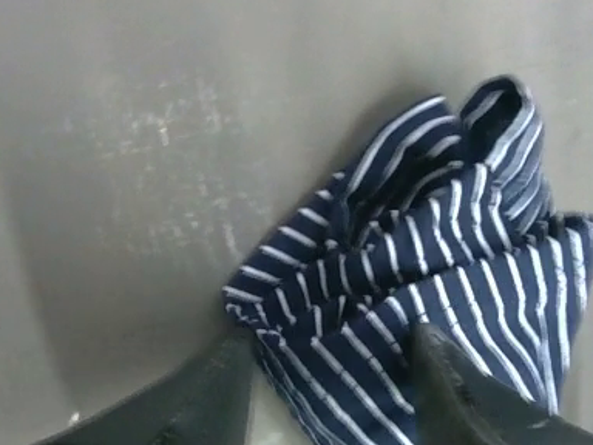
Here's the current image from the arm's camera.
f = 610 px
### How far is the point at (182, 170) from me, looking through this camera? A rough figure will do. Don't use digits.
fourteen centimetres

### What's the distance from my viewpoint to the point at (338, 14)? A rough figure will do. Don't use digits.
fifteen centimetres

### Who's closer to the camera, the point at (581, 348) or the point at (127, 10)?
the point at (127, 10)

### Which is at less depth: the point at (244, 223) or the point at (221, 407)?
the point at (221, 407)

